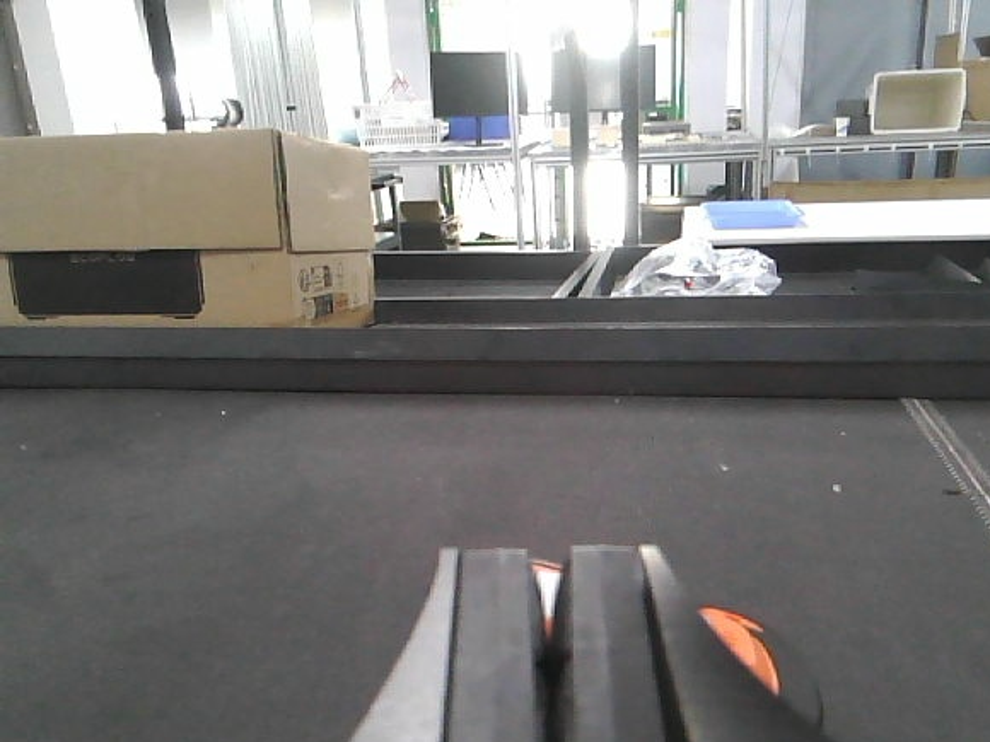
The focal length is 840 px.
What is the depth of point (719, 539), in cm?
63.2
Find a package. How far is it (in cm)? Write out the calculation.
Position in the image: (680, 268)
Endpoints: (635, 267), (775, 267)
Size in pixels = 775 − 635 = 140 px
True size ≈ 27.2 cm
Depth = focal length × true size ÷ size in pixels = 840 × 27.2 ÷ 140 = 163.2 cm
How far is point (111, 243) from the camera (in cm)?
100.1
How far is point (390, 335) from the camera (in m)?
0.95
